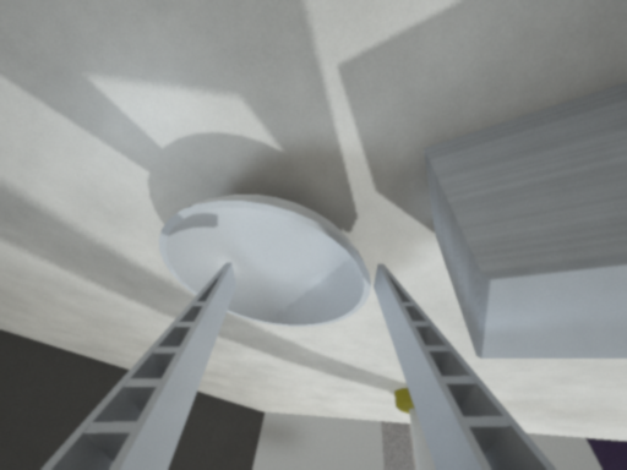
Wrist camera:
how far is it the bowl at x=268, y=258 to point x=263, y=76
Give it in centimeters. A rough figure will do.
9 cm

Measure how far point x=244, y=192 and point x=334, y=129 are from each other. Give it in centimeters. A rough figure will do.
5 cm

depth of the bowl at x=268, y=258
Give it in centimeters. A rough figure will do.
14 cm

